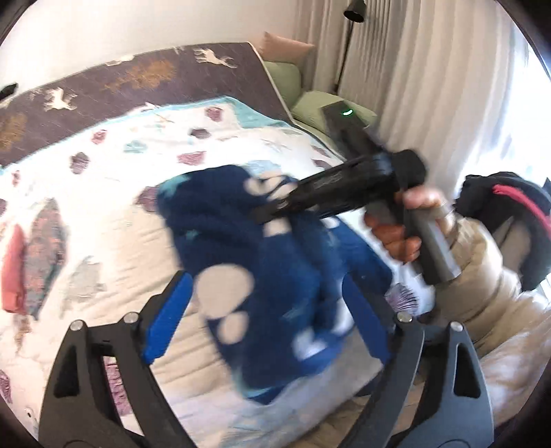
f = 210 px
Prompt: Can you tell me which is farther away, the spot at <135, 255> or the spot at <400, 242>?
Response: The spot at <135, 255>, it's more distant.

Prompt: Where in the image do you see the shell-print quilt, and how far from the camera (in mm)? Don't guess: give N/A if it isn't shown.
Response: <114, 193>, 413mm

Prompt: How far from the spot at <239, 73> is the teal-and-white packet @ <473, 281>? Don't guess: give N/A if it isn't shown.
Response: N/A

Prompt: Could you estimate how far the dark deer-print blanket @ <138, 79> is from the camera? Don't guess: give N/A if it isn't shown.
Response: That's 771mm.

